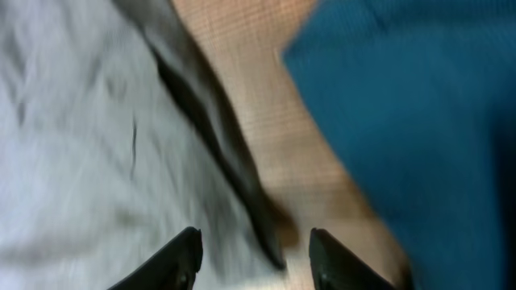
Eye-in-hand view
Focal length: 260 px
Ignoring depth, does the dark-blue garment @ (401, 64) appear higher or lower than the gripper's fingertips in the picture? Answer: higher
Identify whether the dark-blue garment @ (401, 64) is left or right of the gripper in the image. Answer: right
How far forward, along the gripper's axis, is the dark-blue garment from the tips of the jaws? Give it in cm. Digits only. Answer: 0.6
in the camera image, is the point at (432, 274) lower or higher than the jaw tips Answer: lower
